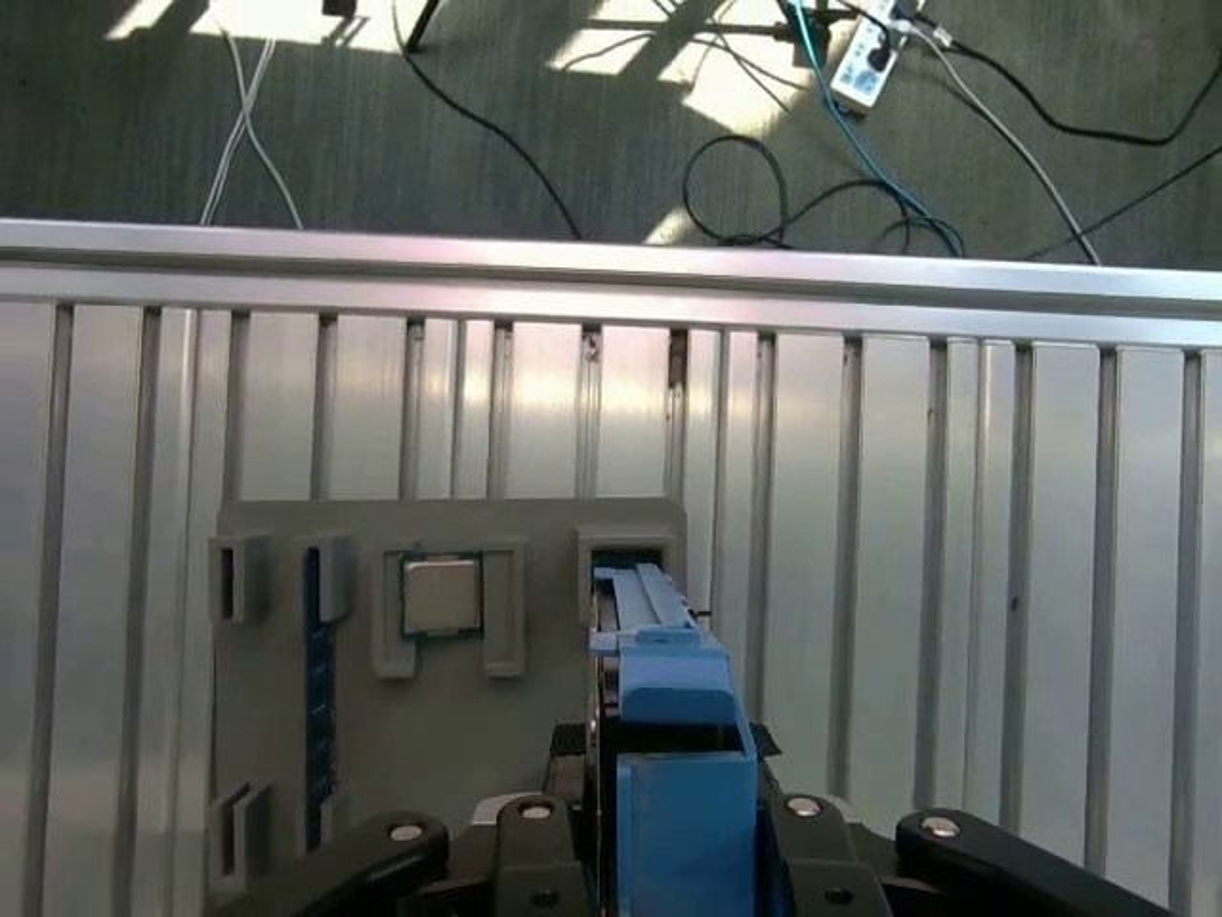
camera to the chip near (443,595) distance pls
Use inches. 12.7
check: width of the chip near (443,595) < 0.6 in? no
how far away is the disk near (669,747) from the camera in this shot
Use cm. 12.3
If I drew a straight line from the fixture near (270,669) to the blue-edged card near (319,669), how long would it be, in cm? 3.1
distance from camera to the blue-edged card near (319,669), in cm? 31.6
